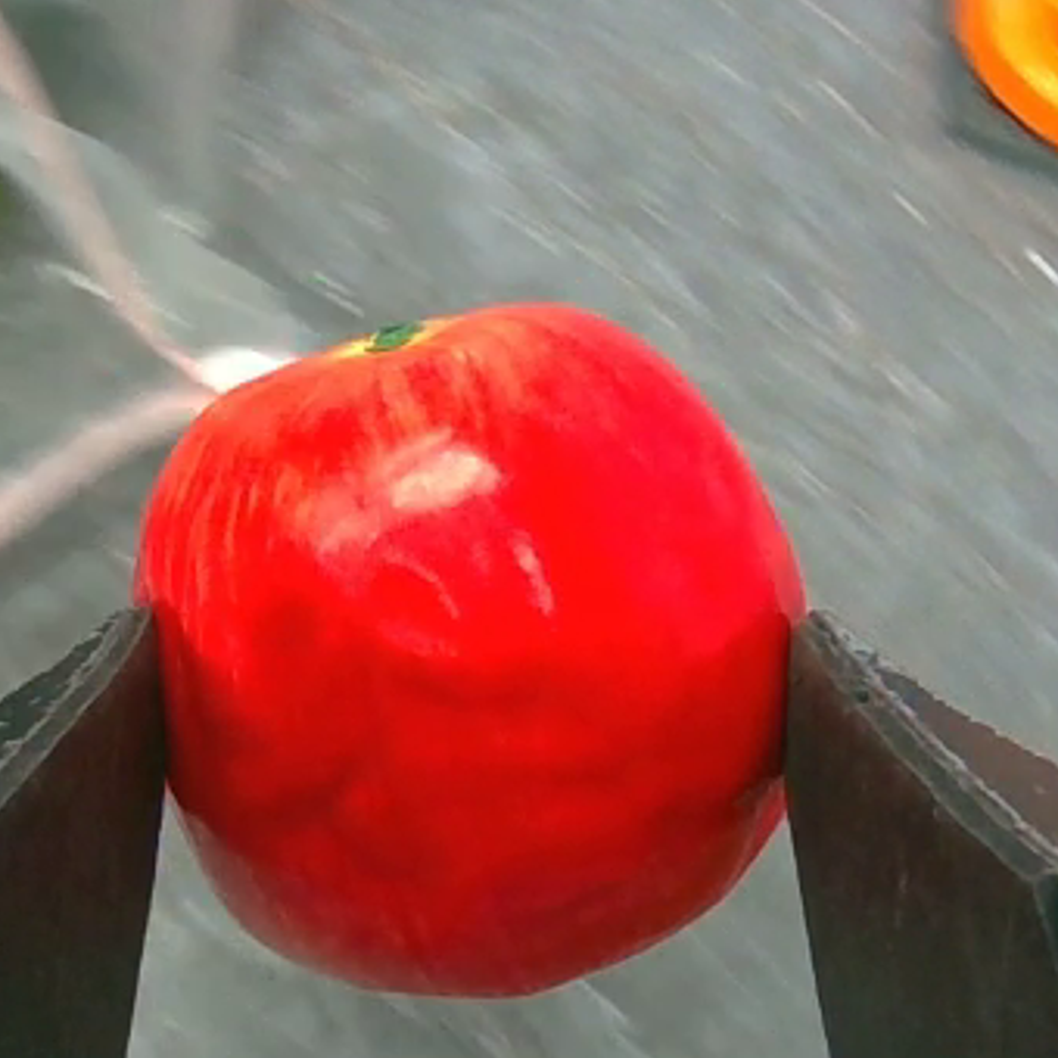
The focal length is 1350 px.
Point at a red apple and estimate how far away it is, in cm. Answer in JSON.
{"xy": [468, 583], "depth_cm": 12.7}
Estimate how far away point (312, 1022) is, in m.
0.276
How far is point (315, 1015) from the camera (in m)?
0.277
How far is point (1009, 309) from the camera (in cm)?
46.9
